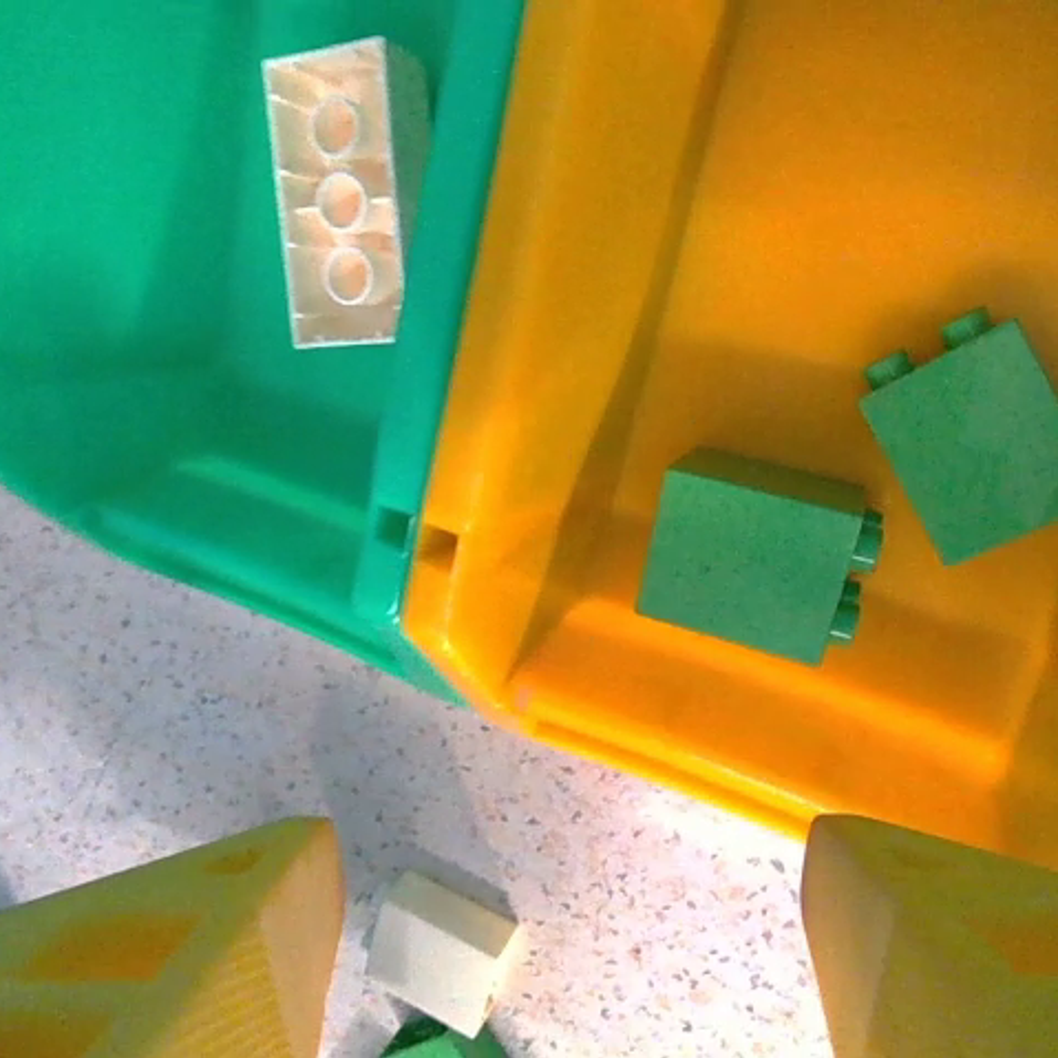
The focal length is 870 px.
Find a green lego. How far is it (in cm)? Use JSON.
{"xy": [988, 458], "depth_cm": 16.4}
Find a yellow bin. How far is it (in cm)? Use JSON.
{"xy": [754, 193], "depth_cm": 18.3}
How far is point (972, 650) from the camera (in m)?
0.19
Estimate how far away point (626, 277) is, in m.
0.16
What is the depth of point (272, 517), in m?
0.23
